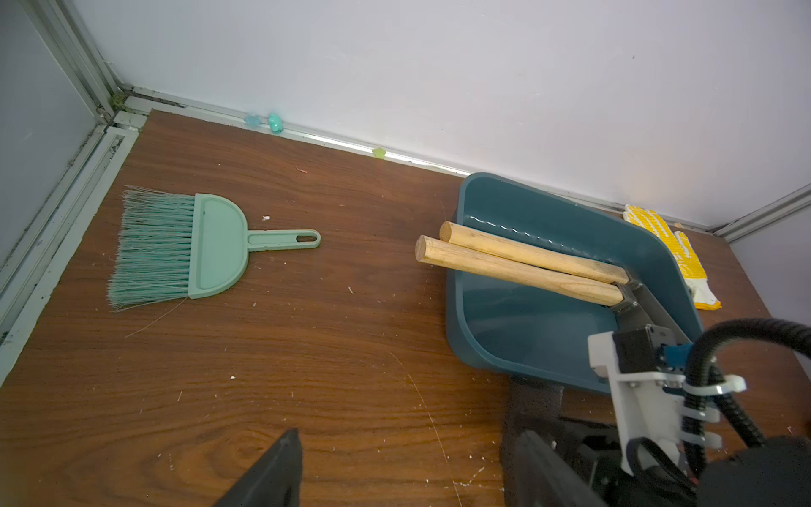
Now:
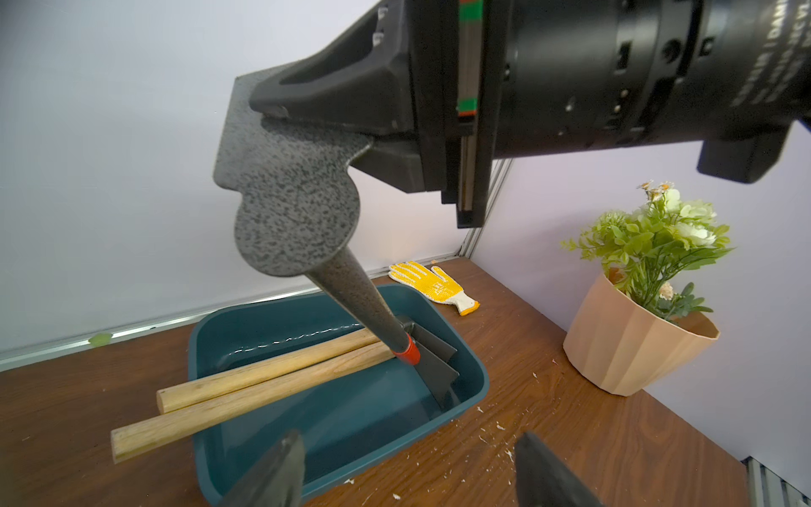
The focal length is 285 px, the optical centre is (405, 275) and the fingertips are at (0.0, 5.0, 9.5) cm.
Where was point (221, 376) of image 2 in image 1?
[486, 236]
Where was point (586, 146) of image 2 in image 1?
out of view
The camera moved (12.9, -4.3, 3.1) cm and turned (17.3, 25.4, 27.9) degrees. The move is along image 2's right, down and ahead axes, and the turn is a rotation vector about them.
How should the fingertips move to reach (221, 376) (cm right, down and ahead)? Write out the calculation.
In image 1: (486, 236)
Lens distortion: small
Corrected for the turn = (486, 236) rotated by (-17.3, -25.4, -27.9) degrees = (355, 318)
Parallax in x = 355 - 221 = 134 px
Pixels from centre = 355 - 405 = -50 px
Depth = (focal length · move right - pixels from centre · move ahead) / parallax = (285 · 12.9 - (-50) · 3.1) / 134 = (3676.5 - (-155)) / 134 = 3831.5 / 134 = 28.6 cm
Right of the camera ≈ -18.5 cm
Down from the camera ≈ 9.5 cm
Offset = (right, down, depth) - fingertips = (-18.5, 9.5, 28.6) - (0.0, 5.0, 9.5) = (-18.5, 4.5, 19.1) cm
Between the fingers? no
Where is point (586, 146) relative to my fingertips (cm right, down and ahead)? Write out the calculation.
In image 1: out of view, so can't triangulate
Depth ≈ 10.1 cm
Right of the camera ≈ 6.4 cm
Down from the camera ≈ -4.3 cm
Offset = (right, down, depth) - fingertips = (6.4, -4.3, 10.1) - (0.0, 5.0, 9.5) = (6.4, -9.3, 0.6) cm
Between the fingers? no
